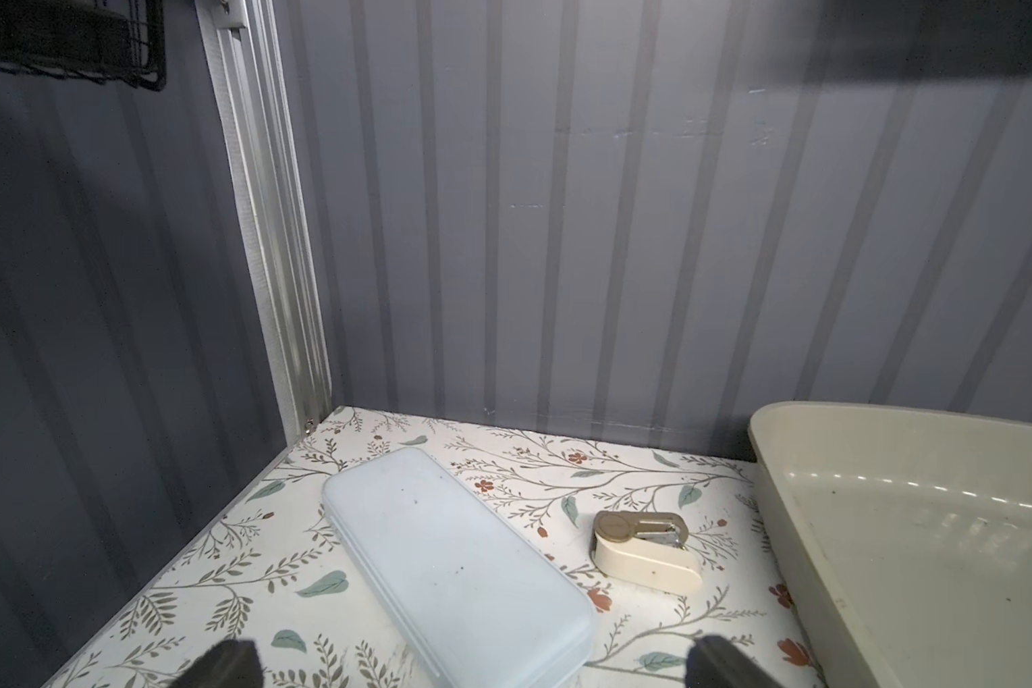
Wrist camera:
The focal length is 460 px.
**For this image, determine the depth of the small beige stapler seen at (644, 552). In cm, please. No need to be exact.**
29 centimetres from the camera.

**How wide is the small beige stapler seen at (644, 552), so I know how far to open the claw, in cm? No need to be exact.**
6 centimetres wide.

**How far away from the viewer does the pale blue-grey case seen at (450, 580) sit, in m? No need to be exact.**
About 0.26 metres.

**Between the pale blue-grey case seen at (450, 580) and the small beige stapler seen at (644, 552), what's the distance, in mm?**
That's roughly 124 millimetres.

